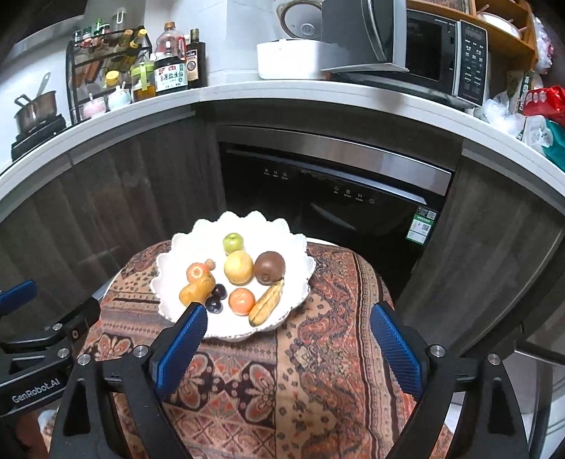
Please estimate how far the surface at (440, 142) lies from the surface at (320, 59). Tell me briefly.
It comes to 48.9 cm.
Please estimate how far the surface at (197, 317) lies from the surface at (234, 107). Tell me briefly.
It comes to 55.1 cm.
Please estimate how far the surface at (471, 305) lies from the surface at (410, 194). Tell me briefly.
It comes to 35.4 cm.
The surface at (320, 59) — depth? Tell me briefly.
Its depth is about 56.1 cm.
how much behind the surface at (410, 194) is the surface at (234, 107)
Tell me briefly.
The surface at (234, 107) is 11.2 cm farther back.
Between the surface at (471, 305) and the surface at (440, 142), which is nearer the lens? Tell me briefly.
Pretty sure it's the surface at (440, 142).
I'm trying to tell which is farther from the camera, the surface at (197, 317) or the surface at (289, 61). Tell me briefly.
The surface at (289, 61) is more distant.
